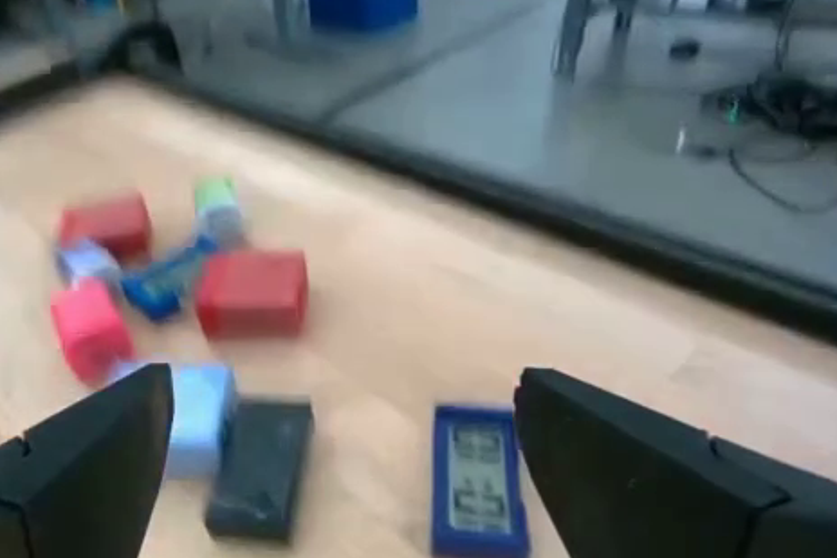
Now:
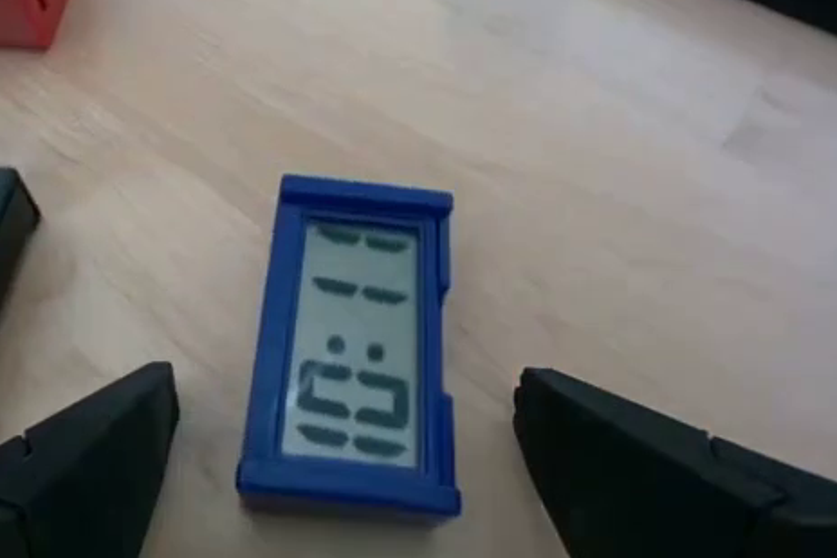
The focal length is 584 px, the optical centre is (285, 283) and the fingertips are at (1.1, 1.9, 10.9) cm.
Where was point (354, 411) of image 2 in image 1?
[480, 512]
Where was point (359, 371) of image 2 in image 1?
[481, 494]
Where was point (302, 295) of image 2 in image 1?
[450, 459]
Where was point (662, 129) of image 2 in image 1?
[636, 369]
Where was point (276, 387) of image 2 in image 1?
[444, 499]
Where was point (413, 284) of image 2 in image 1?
[503, 452]
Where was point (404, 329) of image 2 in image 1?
[500, 474]
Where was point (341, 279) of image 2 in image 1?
[468, 451]
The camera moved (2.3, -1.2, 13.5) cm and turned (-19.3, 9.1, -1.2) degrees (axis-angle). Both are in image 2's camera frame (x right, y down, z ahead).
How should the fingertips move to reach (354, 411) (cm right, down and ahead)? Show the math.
In image 1: (480, 512)
Lens distortion: small
Corrected for the turn = (480, 512) rotated by (19.3, -9.1, 1.2) degrees = (369, 303)
Shift in y = 303 - 411 = -108 px
Pixels from centre = 303 - 283 = 20 px
Depth = (focal length * move down - pixels from centre * move ahead) / shift = (584 * (-1.2) - 20 * 13.5) / (-108) = (-700.8 - 270) / (-108) = -970.8 / (-108) = 9.0 cm
Right of the camera = (x - centre x) * depth / focal length = (354 - 285) * 9.0 / 584 = 1.1 cm
Down from the camera = (y - centre y) * depth / focal length = (411 - 283) * 9.0 / 584 = 2.0 cm
Offset = (right, down, depth) - fingertips = (1.1, 2.0, 9.0) - (1.1, 1.9, 10.9) = (0.0, 0.1, -1.9) cm
Between the fingers? yes
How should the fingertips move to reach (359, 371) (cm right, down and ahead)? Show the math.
In image 1: (481, 494)
Lens distortion: small
Corrected for the turn = (481, 494) rotated by (19.3, -9.1, 1.2) degrees = (371, 287)
Shift in y = 287 - 371 = -84 px
Pixels from centre = 287 - 283 = 4 px
Depth = (focal length * move down - pixels from centre * move ahead) / shift = (584 * (-1.2) - 4 * 13.5) / (-84) = (-700.8 - 54) / (-84) = -754.8 / (-84) = 9.0 cm
Right of the camera = (x - centre x) * depth / focal length = (359 - 285) * 9.0 / 584 = 1.1 cm
Down from the camera = (y - centre y) * depth / focal length = (371 - 283) * 9.0 / 584 = 1.4 cm
Offset = (right, down, depth) - fingertips = (1.1, 1.4, 9.0) - (1.1, 1.9, 10.9) = (0.0, -0.5, -1.9) cm
Between the fingers? maybe
